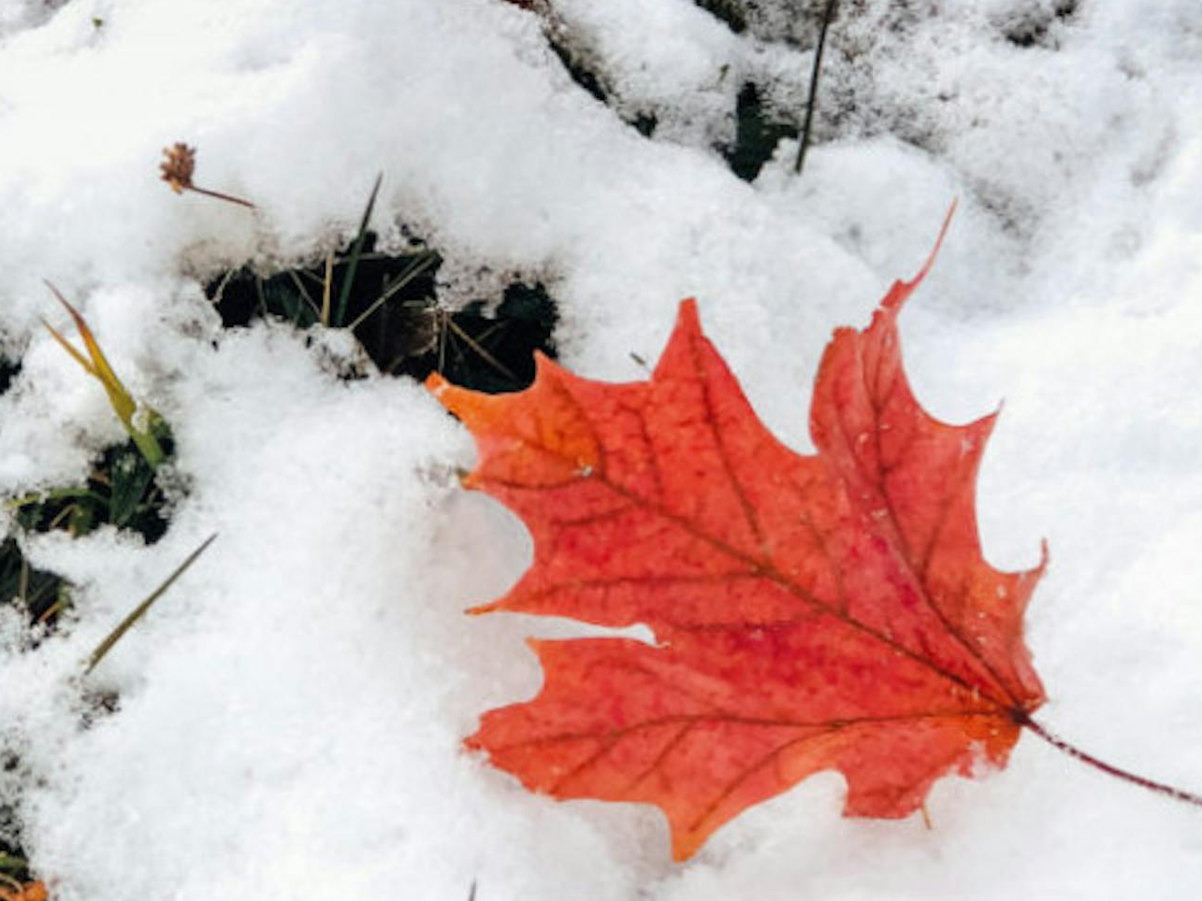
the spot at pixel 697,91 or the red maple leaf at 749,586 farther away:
spot at pixel 697,91
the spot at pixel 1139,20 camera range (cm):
46.6
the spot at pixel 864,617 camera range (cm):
35.9
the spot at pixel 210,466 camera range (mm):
414
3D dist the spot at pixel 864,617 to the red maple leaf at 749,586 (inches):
0.8
